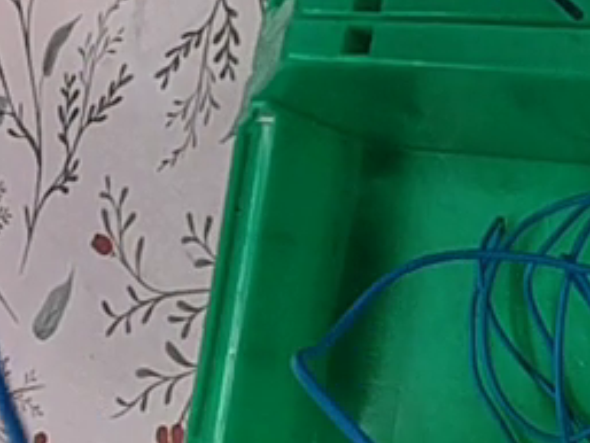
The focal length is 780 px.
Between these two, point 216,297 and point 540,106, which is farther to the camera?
point 216,297

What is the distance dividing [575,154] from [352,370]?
0.09m

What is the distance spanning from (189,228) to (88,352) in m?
0.06

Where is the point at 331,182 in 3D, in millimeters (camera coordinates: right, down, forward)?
(10, -11, 221)

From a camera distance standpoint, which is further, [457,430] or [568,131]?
[457,430]

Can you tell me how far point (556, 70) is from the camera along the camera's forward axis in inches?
5.34

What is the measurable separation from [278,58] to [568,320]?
10.4cm

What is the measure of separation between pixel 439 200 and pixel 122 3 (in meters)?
0.16

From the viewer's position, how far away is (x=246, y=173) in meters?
0.20

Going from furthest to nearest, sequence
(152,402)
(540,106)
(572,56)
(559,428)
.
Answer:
(152,402)
(559,428)
(540,106)
(572,56)

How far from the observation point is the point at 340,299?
8.96 inches

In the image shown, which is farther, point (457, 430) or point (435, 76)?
point (457, 430)

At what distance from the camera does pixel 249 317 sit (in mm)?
199

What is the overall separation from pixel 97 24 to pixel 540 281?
19.9cm

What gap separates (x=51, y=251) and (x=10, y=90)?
0.08 meters

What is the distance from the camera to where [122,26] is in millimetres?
295

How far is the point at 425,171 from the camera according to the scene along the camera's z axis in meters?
0.23

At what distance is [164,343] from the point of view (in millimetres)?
262

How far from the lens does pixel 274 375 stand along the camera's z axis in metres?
0.21

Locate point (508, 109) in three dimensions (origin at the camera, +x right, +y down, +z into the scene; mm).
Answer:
(46, -24, 165)

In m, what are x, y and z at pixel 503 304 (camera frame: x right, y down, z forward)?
(0.057, 0.023, 0.210)

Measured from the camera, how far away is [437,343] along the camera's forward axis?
0.22 m

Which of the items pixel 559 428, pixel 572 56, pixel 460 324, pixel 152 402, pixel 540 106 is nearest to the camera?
pixel 572 56
